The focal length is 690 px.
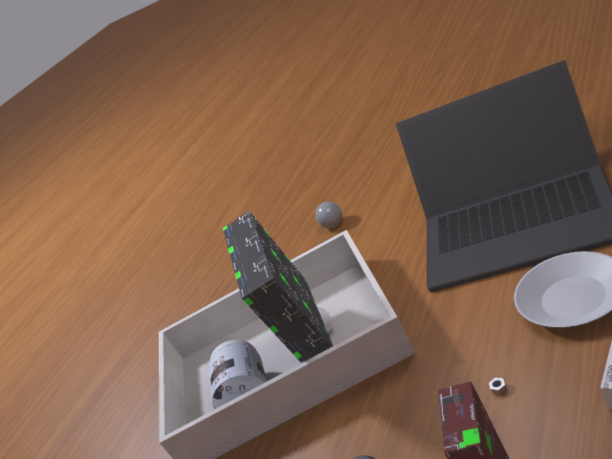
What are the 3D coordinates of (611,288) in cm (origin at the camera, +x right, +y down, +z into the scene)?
(41.6, 8.0, 96.3)

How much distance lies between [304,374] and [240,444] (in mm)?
154

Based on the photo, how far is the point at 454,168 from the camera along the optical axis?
128.0 cm

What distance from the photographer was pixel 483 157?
1.261 m

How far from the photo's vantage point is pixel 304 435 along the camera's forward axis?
39.82 inches

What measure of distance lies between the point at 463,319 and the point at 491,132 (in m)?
0.379

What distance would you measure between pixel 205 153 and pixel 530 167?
4.080ft

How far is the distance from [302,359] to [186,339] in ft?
1.081

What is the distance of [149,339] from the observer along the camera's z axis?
4.717 feet

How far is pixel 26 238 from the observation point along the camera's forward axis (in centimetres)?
239.5

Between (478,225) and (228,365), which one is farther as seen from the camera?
(478,225)

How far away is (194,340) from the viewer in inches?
51.36

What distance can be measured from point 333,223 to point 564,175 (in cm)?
45.5

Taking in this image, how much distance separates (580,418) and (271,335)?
0.570m

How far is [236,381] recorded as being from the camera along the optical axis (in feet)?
3.426

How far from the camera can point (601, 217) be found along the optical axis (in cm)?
108.4

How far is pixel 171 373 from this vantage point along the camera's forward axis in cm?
121.1

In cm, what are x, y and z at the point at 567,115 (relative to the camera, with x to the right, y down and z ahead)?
(44.8, -19.6, 120.7)

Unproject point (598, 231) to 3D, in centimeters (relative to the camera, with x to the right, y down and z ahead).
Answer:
(43.9, 0.4, 106.1)
